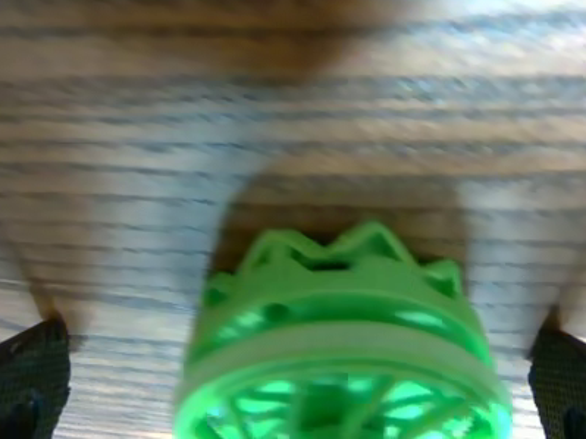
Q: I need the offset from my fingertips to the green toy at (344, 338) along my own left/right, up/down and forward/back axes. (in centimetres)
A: right by 0.6 centimetres; up by 2.7 centimetres; back by 2.6 centimetres
